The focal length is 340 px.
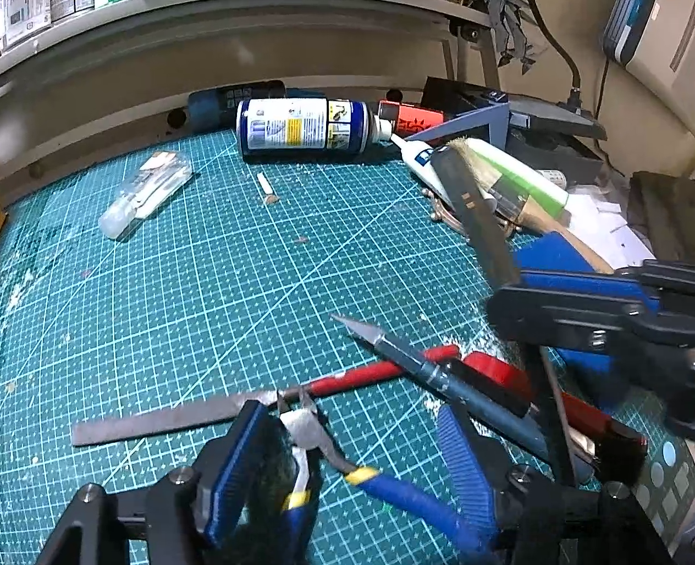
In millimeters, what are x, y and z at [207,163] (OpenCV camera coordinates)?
(-107, -94, 236)

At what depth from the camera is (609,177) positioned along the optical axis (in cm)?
82.6

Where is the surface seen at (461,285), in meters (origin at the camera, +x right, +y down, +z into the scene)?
(0.063, 0.001, 0.181)

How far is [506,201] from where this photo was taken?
21.4 centimetres

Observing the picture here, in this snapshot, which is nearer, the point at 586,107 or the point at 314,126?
the point at 314,126

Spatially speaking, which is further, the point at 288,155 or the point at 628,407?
the point at 288,155

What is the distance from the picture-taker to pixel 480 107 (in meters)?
0.281

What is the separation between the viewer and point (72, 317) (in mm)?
137

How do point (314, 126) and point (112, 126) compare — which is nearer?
point (314, 126)

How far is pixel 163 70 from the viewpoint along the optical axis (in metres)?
0.253

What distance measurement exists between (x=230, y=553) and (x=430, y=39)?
52.7 cm

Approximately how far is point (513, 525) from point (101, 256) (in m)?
0.228

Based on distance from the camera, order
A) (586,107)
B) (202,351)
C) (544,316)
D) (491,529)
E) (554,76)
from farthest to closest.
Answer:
(586,107) → (554,76) → (202,351) → (544,316) → (491,529)

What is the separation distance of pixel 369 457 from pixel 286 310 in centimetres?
7.6

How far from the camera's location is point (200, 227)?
188 millimetres

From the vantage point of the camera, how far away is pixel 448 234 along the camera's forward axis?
0.687 feet

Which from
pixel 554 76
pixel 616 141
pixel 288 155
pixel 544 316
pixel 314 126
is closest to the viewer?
pixel 544 316

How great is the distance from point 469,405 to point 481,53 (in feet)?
1.500

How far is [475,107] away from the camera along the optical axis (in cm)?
28.4

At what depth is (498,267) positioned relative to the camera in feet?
0.352

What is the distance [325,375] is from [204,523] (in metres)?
0.086

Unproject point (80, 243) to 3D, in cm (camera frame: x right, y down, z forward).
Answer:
(-17.5, -3.1, 17.1)

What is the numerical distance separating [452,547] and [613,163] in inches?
50.63
